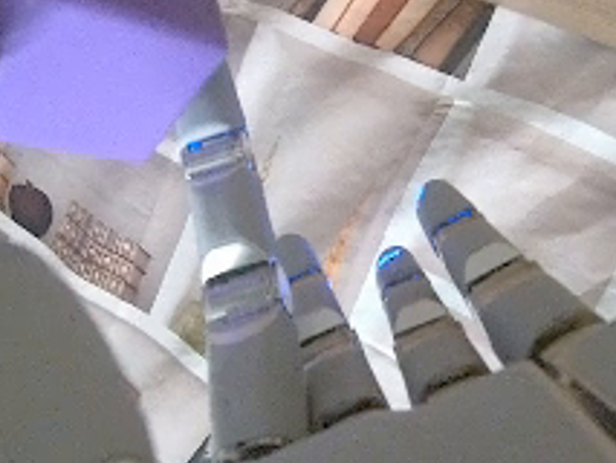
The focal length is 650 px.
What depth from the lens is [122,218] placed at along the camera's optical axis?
68.5 centimetres

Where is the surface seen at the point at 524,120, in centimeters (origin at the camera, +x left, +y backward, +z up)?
(-17.6, -51.8, 8.2)

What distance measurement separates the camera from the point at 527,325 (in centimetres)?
11.9

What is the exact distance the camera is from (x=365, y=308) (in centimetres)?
55.4

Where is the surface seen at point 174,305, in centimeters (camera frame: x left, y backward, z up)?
(13.2, -65.7, -6.9)

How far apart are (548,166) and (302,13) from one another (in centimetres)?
26.5

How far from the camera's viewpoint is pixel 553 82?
51.6 centimetres

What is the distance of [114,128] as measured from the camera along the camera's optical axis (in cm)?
14.2

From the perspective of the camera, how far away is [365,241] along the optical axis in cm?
56.1

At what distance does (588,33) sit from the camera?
1.640ft

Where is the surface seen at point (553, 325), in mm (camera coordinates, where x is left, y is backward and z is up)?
(-45, -115, -16)

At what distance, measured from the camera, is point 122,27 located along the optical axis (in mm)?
121

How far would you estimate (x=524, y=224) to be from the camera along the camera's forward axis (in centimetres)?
51.3

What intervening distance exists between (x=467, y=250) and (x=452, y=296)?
381 millimetres

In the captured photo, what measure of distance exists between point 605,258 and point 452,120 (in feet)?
0.531
